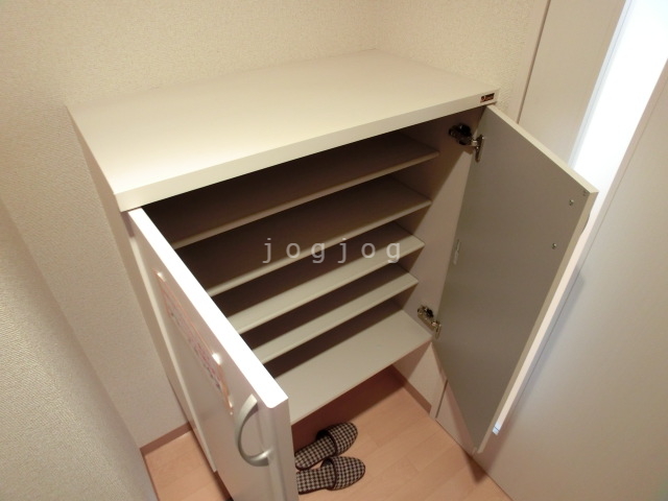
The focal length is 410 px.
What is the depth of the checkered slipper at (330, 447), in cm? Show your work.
Edges: (295, 458), (357, 430)
True span parallel to the image plane ≈ 25.8 cm
Span in pixels = √((357 - 295)² + (458 - 430)²) = 68 px
Distance = focal length · true span / span in pixels = 410 · 25.8 / 68 = 155.6 cm
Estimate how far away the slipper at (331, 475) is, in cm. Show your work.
Edges: (296, 478), (366, 469)
True span parallel to the image plane ≈ 24.9 cm
Span in pixels = √((366 - 296)² + (478 - 469)²) = 71 px
Distance = focal length · true span / span in pixels = 410 · 24.9 / 71 = 143.8 cm
